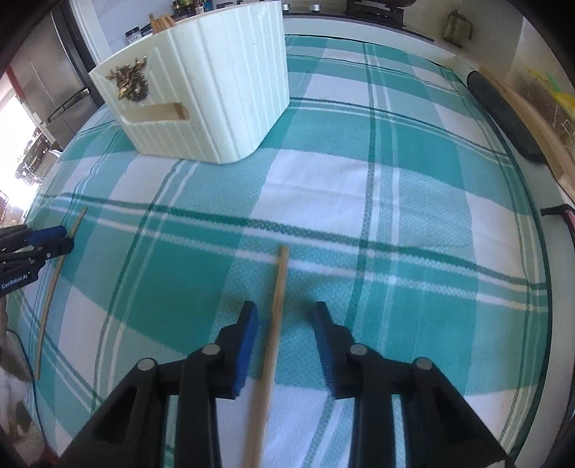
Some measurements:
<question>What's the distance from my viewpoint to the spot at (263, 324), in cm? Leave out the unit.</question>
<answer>12.4</answer>
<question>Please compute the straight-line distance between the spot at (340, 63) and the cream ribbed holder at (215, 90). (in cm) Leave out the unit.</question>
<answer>28.5</answer>
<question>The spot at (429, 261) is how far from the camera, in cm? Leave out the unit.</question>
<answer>12.9</answer>
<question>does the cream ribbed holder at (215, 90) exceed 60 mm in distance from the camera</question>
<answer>yes</answer>
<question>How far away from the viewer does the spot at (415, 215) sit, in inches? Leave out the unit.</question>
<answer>5.6</answer>
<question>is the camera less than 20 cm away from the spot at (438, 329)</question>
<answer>yes</answer>
